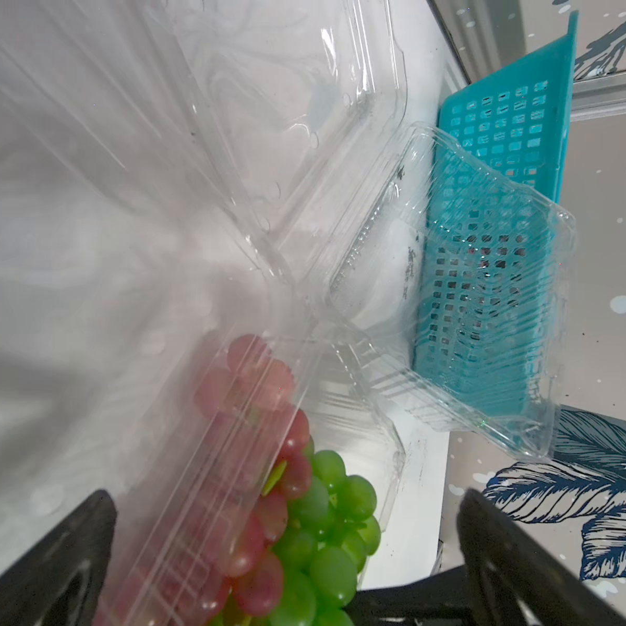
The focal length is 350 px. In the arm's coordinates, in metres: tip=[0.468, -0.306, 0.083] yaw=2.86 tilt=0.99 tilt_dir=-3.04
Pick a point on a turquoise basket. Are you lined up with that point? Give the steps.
Turquoise basket: pixel (500, 240)
Where the gripper would land if lowered straight down: (147, 435)
Gap right in the image: about 0.291 m
Gap up in the image: about 0.072 m
Image right, in the arm's axes = (cos(yaw), sin(yaw)) = (cos(2.86), sin(2.86)) = (-0.961, 0.278)
Image up, in the arm's axes = (-sin(yaw), cos(yaw)) = (-0.278, -0.961)
Move = gap right * image right + gap up * image up = 0.291 * (-0.961, 0.278) + 0.072 * (-0.278, -0.961) = (-0.300, 0.012) m
Target = tip + move = (0.468, -0.306) + (-0.300, 0.012) = (0.168, -0.294) m
Distance to move = sqrt((-0.300)^2 + 0.012^2) = 0.300 m
Lined up (within 0.02 m)? 0.300 >= 0.02, so no
